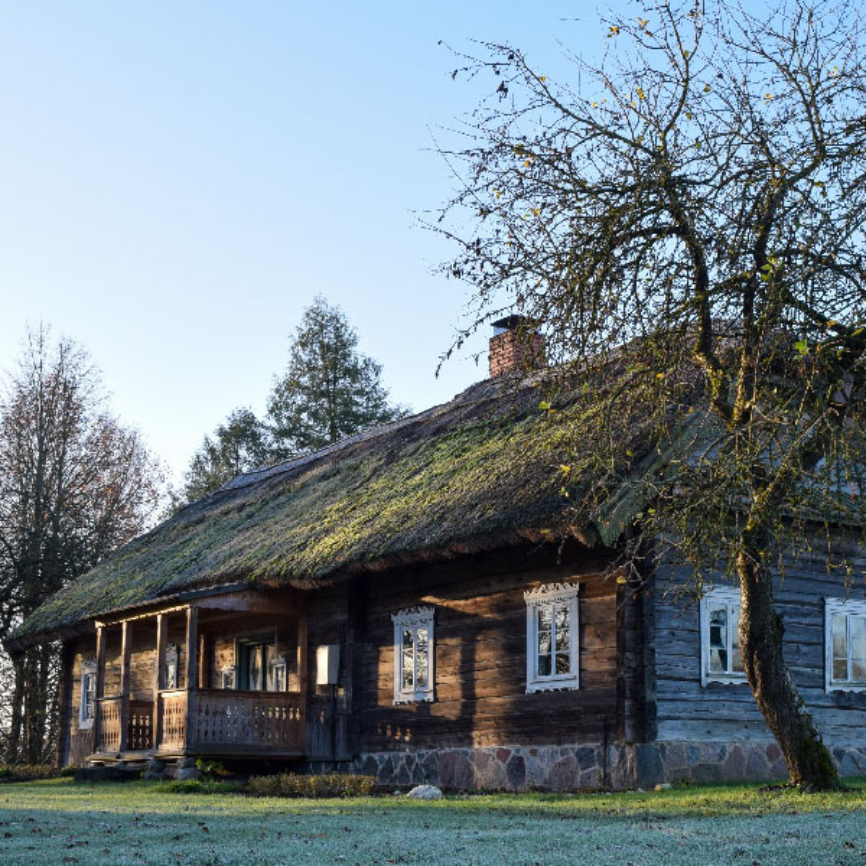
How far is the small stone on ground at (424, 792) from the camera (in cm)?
1516.8
